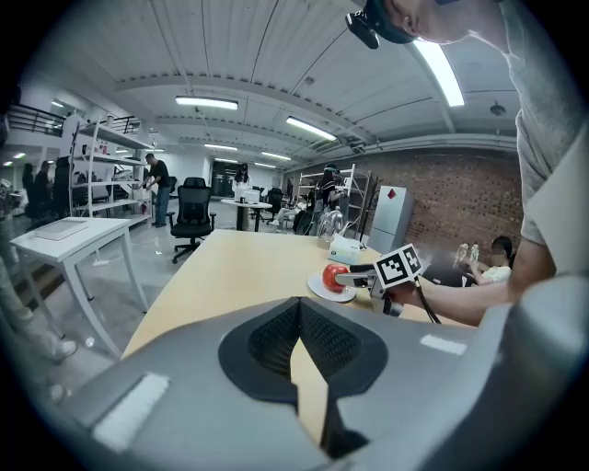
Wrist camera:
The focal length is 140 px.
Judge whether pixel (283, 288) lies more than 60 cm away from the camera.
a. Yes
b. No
b
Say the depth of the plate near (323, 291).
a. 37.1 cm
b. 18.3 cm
a
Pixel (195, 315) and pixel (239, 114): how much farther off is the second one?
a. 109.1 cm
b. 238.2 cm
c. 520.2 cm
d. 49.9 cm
b
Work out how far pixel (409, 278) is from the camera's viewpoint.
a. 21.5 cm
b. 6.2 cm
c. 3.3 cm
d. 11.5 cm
a
